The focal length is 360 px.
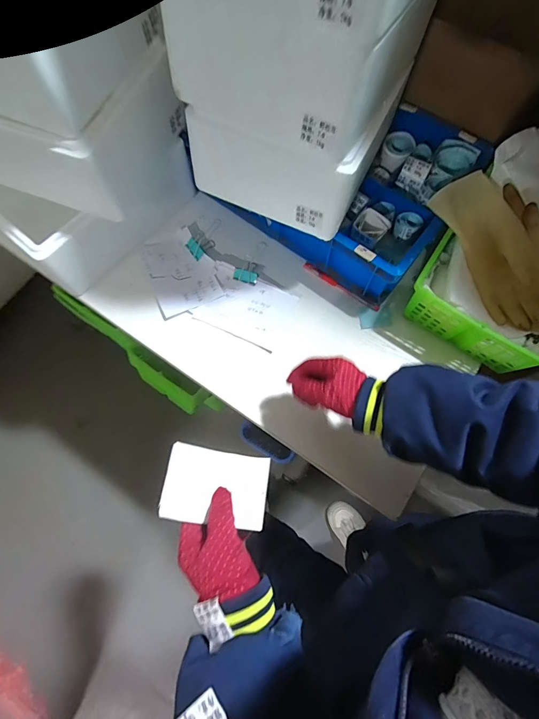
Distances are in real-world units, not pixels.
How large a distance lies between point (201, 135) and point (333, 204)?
0.191 meters

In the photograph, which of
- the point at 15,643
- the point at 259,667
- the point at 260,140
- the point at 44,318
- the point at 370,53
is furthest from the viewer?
the point at 44,318

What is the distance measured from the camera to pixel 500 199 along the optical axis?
52.8cm

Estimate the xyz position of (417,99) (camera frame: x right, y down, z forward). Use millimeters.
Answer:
(251, -438, 616)

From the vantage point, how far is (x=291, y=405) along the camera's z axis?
0.558m

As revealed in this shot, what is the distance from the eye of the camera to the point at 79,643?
1.087 metres

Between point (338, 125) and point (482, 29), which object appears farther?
point (482, 29)

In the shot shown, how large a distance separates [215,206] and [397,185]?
32.5cm

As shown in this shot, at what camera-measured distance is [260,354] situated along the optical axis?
0.588 m

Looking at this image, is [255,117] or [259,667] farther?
[255,117]

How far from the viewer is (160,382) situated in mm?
953

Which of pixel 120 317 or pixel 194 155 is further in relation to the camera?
pixel 120 317

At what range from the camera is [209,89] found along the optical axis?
413mm

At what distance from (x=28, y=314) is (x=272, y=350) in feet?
3.855

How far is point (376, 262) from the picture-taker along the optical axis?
1.727ft

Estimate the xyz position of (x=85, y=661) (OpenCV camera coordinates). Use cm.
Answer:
(-53.9, 88.6, 106.9)

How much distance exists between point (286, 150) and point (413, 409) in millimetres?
326

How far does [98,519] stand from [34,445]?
35.9 cm

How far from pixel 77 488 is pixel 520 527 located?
126.8 centimetres

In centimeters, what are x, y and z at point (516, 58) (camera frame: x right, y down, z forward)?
(35.2, -43.0, 52.0)

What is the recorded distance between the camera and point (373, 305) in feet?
2.021

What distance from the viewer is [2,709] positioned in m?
0.946

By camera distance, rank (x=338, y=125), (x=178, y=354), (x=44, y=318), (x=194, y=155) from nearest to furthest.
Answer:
1. (x=338, y=125)
2. (x=194, y=155)
3. (x=178, y=354)
4. (x=44, y=318)
